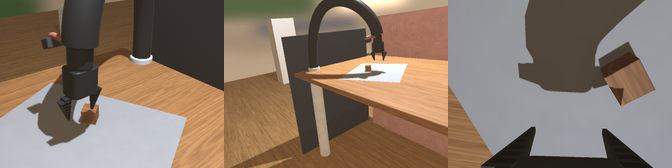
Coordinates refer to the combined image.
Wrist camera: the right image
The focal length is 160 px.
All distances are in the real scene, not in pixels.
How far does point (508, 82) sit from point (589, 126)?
126 mm

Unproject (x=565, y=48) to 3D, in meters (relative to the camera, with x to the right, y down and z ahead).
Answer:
(0.006, -0.042, 0.191)

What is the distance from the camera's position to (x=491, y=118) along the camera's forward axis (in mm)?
241

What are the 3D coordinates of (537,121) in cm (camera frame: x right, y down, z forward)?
(-3.3, 5.4, 23.4)

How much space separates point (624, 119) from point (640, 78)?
0.267 ft

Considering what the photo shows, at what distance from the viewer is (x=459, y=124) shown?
0.253m

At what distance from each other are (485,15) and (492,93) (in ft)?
0.327

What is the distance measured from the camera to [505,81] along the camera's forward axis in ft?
0.709

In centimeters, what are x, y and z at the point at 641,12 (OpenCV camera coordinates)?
(8.6, -7.5, 16.8)

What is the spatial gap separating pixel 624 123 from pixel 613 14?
0.140 meters

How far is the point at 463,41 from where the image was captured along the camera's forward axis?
20.3 centimetres

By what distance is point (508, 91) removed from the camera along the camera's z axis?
0.221m

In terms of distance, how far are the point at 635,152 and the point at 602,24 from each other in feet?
0.608

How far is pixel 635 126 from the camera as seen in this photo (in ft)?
0.716

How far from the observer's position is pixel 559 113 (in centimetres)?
22.5

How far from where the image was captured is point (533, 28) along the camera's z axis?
187 millimetres

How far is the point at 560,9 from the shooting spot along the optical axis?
17.7 centimetres
